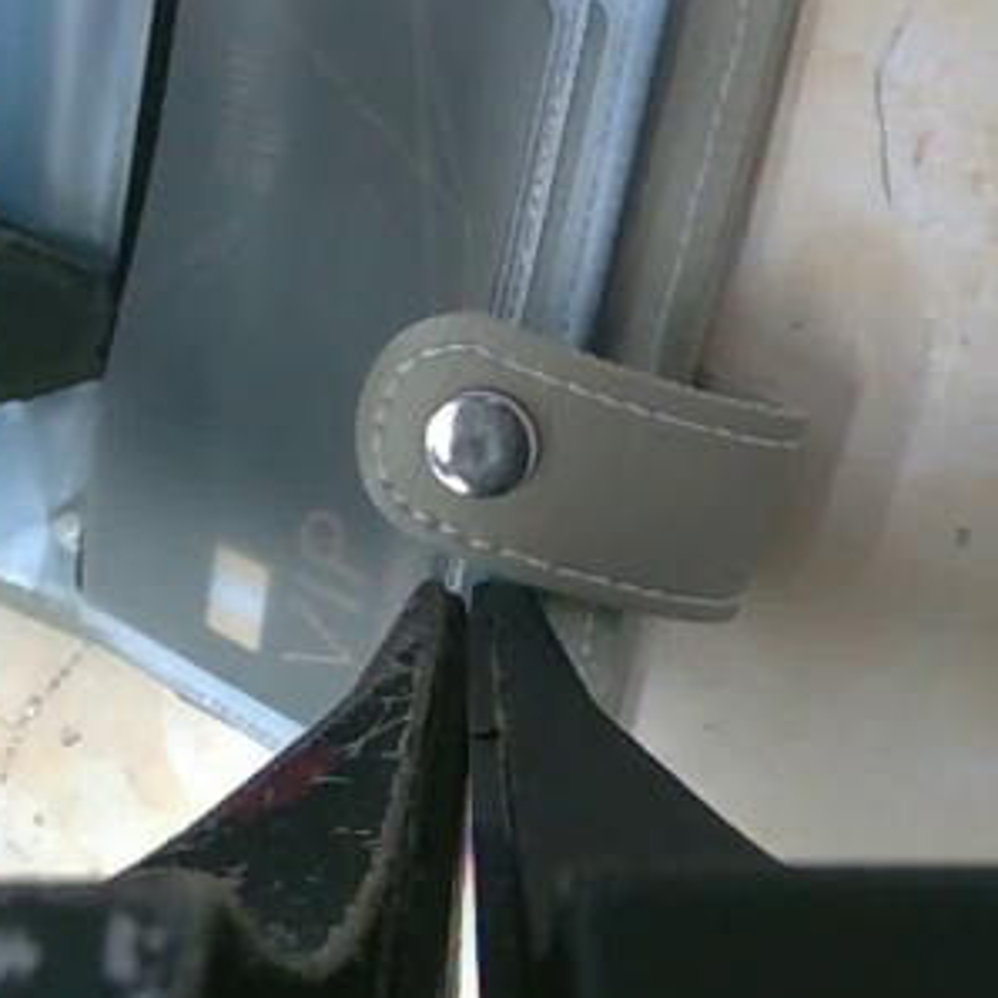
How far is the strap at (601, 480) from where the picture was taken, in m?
0.128 metres

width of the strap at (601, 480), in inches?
0.8 inches

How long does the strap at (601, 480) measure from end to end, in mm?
39 millimetres

